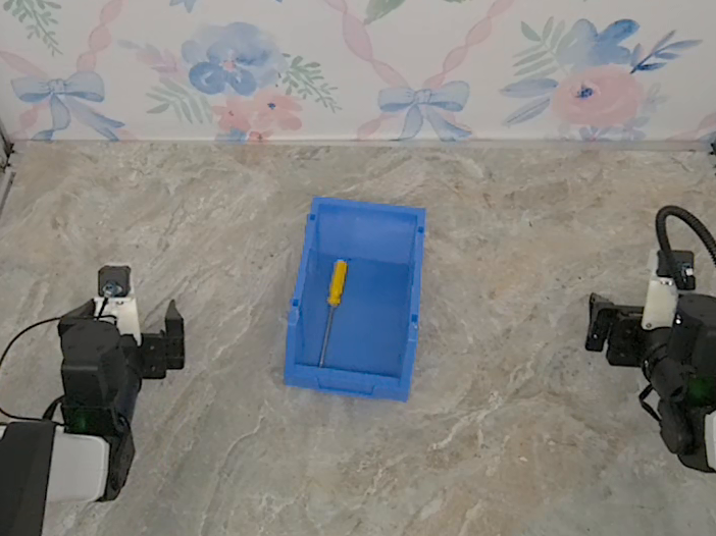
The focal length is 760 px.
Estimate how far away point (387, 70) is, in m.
1.16
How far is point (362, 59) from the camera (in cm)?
113.7
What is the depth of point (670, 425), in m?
0.72
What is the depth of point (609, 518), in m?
0.86
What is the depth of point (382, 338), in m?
1.01
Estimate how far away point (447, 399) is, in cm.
95.4
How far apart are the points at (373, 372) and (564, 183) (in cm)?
47.6
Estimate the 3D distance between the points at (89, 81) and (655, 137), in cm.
90.9
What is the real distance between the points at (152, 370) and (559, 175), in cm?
69.3
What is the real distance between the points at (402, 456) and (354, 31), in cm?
58.8
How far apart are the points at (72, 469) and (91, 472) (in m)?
0.02
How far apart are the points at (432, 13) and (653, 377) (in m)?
0.57
